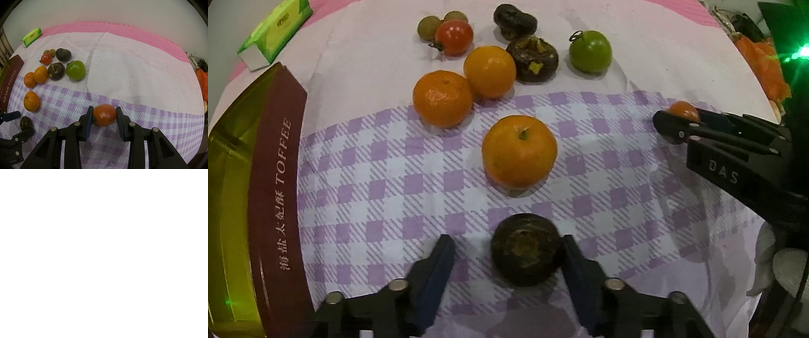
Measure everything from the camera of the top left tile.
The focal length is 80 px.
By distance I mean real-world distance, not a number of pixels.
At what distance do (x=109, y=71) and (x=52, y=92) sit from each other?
0.122 m

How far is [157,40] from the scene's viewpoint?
0.264 m

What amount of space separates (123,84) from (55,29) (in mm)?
488

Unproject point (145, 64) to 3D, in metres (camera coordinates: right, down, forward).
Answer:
(0.107, -0.060, 0.180)

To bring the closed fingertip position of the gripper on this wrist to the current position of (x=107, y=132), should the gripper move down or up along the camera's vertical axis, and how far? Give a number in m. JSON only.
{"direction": "down", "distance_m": 0.032}

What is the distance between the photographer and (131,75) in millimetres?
160

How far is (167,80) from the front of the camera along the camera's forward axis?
0.532 ft

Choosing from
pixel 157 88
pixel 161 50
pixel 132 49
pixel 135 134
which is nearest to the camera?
pixel 135 134

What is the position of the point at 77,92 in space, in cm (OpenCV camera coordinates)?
(-4.8, 0.8, 13.8)

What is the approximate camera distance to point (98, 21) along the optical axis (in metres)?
0.314

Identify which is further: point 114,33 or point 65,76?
point 114,33

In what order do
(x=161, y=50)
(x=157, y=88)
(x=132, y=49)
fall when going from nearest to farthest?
(x=157, y=88), (x=132, y=49), (x=161, y=50)

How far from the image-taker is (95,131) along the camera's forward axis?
0.110 m

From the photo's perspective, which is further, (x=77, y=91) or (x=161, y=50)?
(x=161, y=50)

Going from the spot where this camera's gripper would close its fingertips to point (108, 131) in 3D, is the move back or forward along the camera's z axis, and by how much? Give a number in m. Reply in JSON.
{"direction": "back", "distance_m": 0.018}

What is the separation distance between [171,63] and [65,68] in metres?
0.328

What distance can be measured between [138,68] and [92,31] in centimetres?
22.9

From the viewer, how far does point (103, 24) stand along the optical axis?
296 millimetres

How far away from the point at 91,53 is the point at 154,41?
28.3 cm

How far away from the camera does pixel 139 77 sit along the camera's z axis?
15.9 cm

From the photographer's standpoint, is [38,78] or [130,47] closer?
[38,78]

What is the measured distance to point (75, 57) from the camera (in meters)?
0.181

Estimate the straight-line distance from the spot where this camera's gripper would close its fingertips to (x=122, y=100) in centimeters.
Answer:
3.4

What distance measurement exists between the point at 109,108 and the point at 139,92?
0.241 ft

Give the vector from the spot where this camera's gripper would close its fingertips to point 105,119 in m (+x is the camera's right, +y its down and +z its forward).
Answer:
(0.001, 0.003, -0.033)

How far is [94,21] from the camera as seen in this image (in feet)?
1.039

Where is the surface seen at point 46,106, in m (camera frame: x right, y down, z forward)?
(-0.110, 0.036, 0.121)
